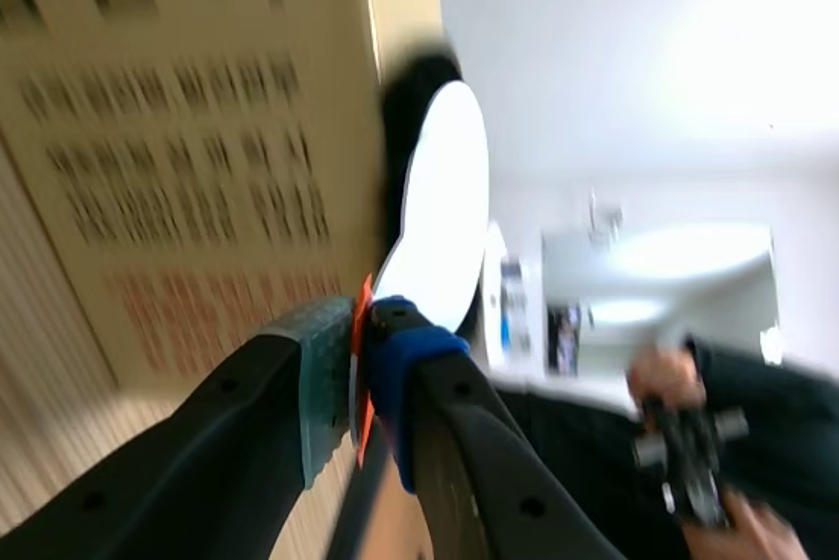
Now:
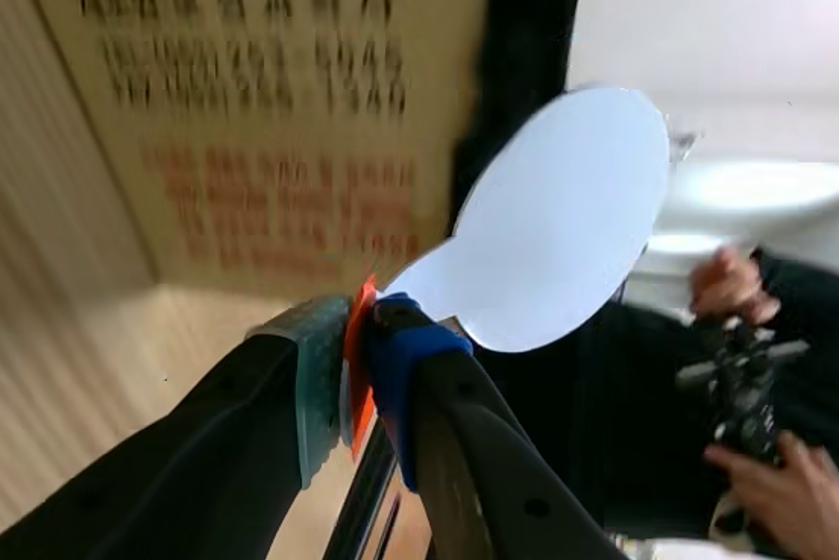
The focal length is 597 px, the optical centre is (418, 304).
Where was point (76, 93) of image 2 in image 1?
[46, 236]
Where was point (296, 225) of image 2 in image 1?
[244, 334]
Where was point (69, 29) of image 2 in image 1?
[41, 186]
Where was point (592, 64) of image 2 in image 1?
[517, 156]
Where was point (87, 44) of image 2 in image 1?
[57, 197]
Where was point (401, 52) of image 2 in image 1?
[320, 193]
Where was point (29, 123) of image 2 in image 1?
[6, 266]
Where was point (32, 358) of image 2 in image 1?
[6, 474]
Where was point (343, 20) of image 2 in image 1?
[273, 171]
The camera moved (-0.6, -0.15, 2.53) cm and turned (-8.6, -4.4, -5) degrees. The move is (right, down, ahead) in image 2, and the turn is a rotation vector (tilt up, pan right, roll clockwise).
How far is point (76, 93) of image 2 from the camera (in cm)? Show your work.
In image 1: (46, 236)
Lens distortion: small
Without the rotation = (46, 236) rotated by (8.6, 4.4, 5) degrees = (107, 118)
Shift in x = 107 - 76 = 31 px
Pixels from centre = 107 - 418 = -311 px
Depth = (focal length * move right - pixels from centre * move ahead) / shift = (597 * (-0.6) - (-311) * 2.53) / 31 = (-358.2 - (-786.83)) / 31 = 428.63 / 31 = 13.8 cm
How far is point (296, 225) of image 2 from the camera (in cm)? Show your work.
In image 1: (244, 334)
Lens distortion: small
Without the rotation = (244, 334) rotated by (8.6, 4.4, 5) degrees = (294, 231)
Shift in y = 231 - 225 = 6 px, too small to triangulate
Depth ≈ 14.4 cm
